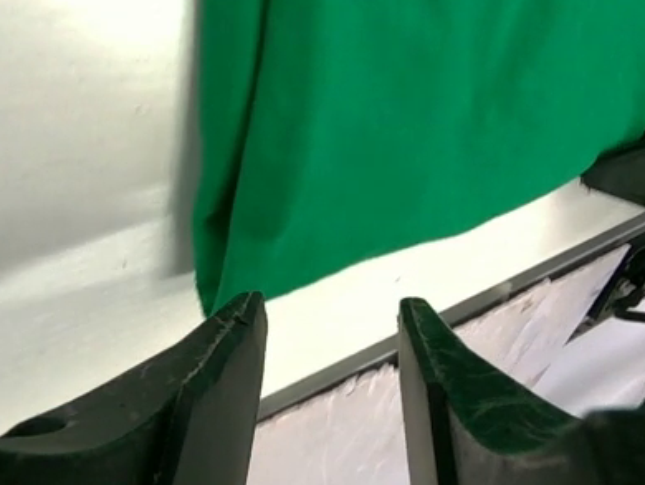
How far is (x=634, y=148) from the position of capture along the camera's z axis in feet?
0.914

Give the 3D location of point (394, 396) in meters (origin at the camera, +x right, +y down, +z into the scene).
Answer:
(0.036, 0.076, 0.321)

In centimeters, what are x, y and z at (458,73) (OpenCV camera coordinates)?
(4.0, -4.9, 18.5)

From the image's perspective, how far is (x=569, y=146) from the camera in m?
0.253

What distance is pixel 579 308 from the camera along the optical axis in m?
0.442

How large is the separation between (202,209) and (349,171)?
4.2cm

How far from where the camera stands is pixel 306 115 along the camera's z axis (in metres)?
0.155

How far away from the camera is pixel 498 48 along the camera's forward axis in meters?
0.192

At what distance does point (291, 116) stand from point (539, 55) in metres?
0.098

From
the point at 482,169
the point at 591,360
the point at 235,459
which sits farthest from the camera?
the point at 591,360

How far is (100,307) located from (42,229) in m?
0.032

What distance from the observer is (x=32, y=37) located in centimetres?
12.2

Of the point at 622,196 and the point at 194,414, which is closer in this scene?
the point at 194,414

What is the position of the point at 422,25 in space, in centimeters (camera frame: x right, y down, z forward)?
(2.6, -5.6, 16.7)

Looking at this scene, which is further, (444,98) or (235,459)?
(444,98)

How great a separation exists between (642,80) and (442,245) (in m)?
0.105

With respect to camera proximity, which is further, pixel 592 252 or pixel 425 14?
pixel 592 252

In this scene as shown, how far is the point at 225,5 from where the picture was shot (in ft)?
0.448

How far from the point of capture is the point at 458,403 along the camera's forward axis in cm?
8.4

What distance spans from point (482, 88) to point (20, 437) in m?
0.166

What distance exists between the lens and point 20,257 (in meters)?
0.149

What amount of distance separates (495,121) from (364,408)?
0.156 meters

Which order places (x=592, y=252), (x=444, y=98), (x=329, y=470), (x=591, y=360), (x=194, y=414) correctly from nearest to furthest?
1. (x=194, y=414)
2. (x=444, y=98)
3. (x=329, y=470)
4. (x=592, y=252)
5. (x=591, y=360)
